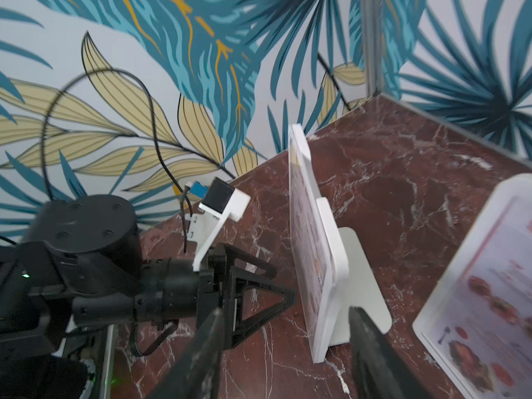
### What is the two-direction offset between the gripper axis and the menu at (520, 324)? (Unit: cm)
You'd move 16.5 centimetres to the right and 7.0 centimetres down.

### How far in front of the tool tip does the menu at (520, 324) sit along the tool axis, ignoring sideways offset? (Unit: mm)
That'd be 48 millimetres.

